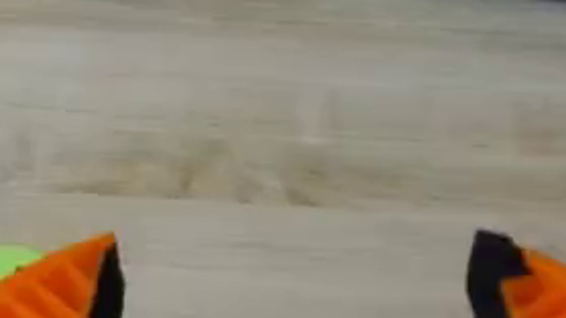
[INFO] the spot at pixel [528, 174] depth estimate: 482 millimetres
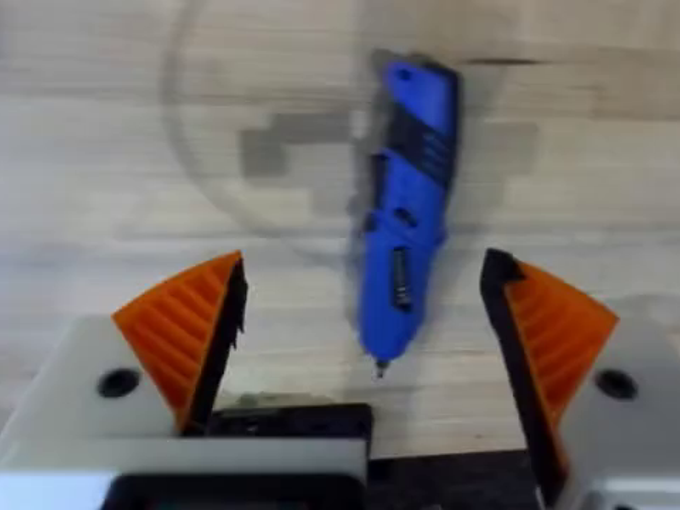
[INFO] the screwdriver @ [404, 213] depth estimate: 316 millimetres
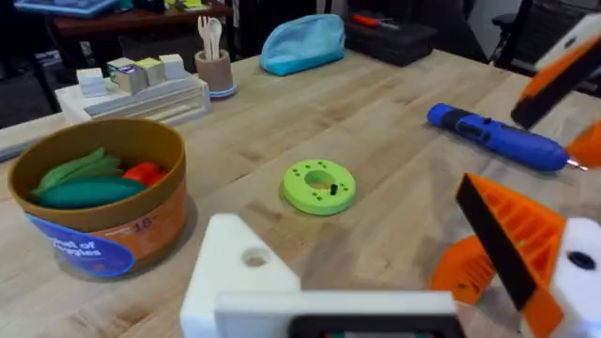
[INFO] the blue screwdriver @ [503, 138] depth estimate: 503 millimetres
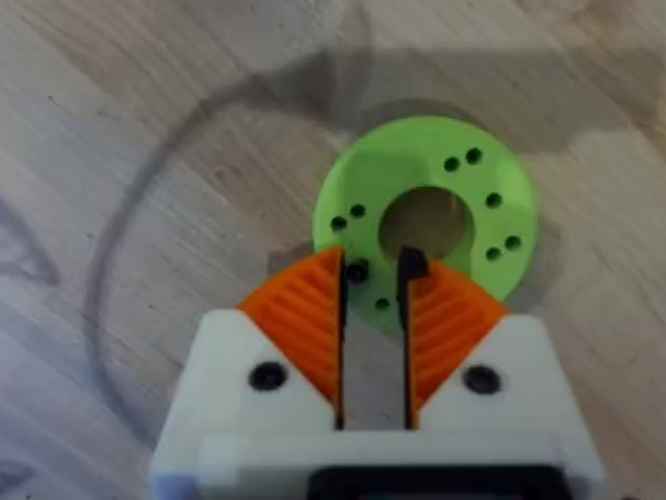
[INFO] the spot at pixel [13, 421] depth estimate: 251 millimetres
